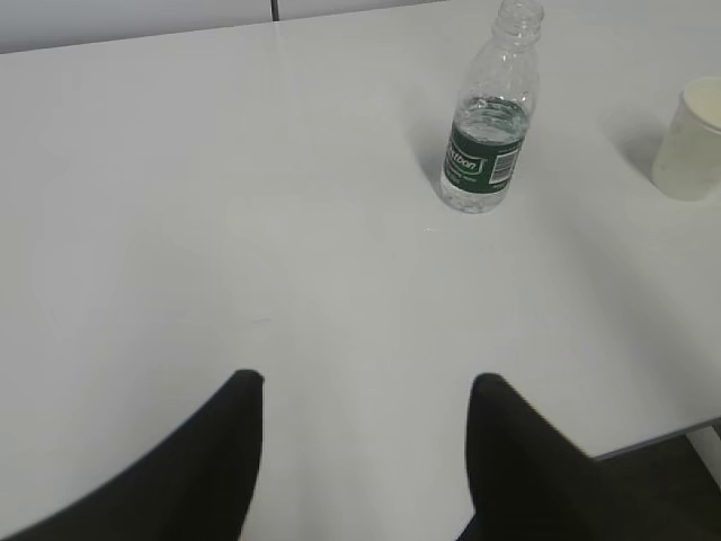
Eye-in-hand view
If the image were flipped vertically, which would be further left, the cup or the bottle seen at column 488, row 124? the bottle
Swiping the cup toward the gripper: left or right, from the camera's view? left
